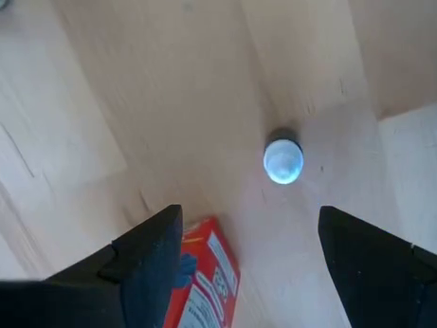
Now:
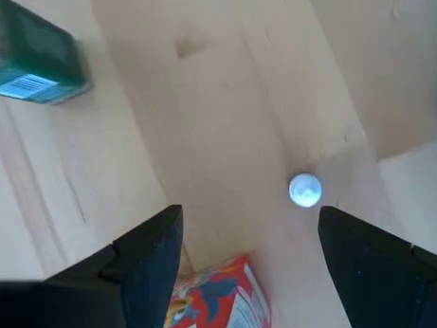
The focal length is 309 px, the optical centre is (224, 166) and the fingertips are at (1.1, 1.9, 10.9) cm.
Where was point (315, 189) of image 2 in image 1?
[295, 162]
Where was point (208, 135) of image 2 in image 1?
[168, 75]
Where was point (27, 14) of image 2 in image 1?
out of view
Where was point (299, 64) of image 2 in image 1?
out of view
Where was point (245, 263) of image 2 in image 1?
[211, 231]
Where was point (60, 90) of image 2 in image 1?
out of view
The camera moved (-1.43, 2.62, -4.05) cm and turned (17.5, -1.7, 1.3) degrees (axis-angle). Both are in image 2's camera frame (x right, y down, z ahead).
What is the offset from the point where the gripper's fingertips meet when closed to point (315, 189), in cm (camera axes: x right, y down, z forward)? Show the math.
Match in image 1: (295, 162)
Lens distortion: small
Without the rotation = (295, 162) rotated by (-17.5, 1.7, -1.3) degrees = (309, 258)
Parallax in y = 258 − 189 = 69 px
Pixels from centre = 258 − 166 = 92 px
Depth = (focal length × move down − pixels from centre × move ahead) ÷ parallax = (309 × 2.62 − 92 × (-4.05)) ÷ 69 = (809.58 − (-372.6)) ÷ 69 = 1182.18 ÷ 69 = 17.1 cm
Right of the camera = (x − centre x) × depth ÷ focal length = (315 − 224) × 17.1 ÷ 309 = 5.0 cm
Down from the camera = (y − centre y) × depth ÷ focal length = (189 − 166) × 17.1 ÷ 309 = 1.3 cm
From the fingertips = (right, down, depth) − fingertips = (5.0, 1.3, 17.1) − (1.1, 1.9, 10.9) = (3.9, -0.6, 6.2) cm
Would closing now pinch that exact spot? no
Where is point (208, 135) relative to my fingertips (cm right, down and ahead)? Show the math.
Match in image 1: (168, 75)
Lens distortion: small
Without the rotation = (168, 75) rotated by (-17.5, 1.7, -1.3) degrees = (179, 173)
Parallax in y = 173 − 135 = 38 px
Pixels from centre = 173 − 166 = 7 px
Depth = (focal length × move down − pixels from centre × move ahead) ÷ parallax = (309 × 2.62 − 7 × (-4.05)) ÷ 38 = (809.58 − (-28.35)) ÷ 38 = 837.93 ÷ 38 = 22.1 cm
Right of the camera = (x − centre x) × depth ÷ focal length = (208 − 224) × 22.1 ÷ 309 = -1.1 cm
Down from the camera = (y − centre y) × depth ÷ focal length = (135 − 166) × 22.1 ÷ 309 = -2.2 cm
From the fingertips = (right, down, depth) − fingertips = (-1.1, -2.2, 22.1) − (1.1, 1.9, 10.9) = (-2.2, -4.1, 11.2) cm
Would closing now pinch that exact spot? no
